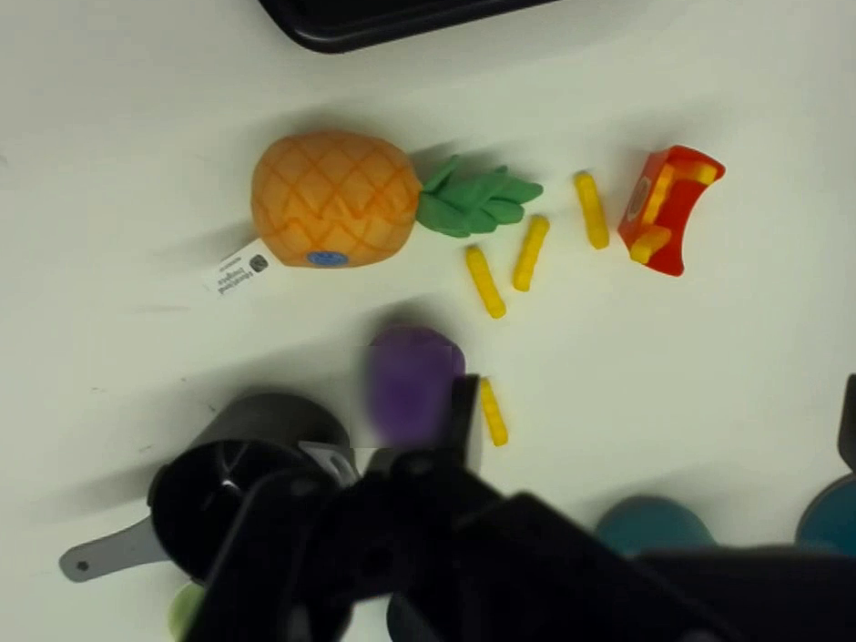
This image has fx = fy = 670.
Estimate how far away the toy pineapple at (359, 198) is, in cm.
40.3
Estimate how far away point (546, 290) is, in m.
0.49
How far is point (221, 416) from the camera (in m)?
0.46
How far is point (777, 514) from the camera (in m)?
0.57
